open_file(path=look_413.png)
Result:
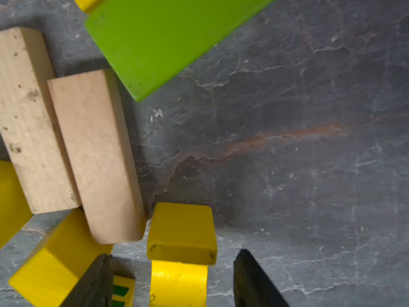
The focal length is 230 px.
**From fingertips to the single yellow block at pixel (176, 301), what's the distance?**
about 0.033 metres

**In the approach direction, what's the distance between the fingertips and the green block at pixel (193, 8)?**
about 0.018 metres

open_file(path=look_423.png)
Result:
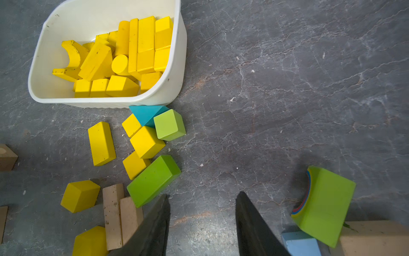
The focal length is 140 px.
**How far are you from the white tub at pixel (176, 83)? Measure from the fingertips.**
about 0.148 metres

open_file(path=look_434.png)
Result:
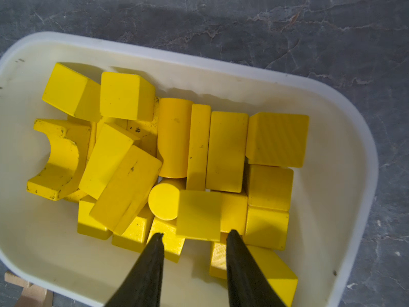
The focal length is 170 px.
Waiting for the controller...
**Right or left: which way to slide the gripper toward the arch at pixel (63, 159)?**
left

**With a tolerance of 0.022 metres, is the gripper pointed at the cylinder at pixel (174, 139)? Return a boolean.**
false

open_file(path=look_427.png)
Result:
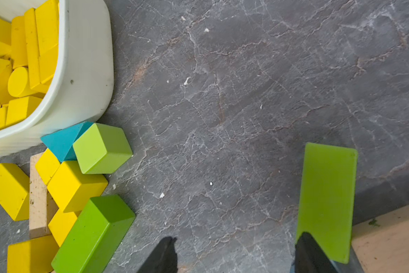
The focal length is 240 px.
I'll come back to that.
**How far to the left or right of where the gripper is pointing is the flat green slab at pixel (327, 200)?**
0.054 metres to the right

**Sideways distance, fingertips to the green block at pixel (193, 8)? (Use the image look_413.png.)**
0.006 metres to the right

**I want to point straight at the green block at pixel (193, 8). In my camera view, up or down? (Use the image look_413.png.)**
up

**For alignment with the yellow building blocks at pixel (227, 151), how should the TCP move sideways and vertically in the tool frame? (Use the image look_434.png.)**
0.026 metres to the right, 0.025 metres up

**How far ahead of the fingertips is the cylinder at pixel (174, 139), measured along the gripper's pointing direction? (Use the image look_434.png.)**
about 0.067 metres

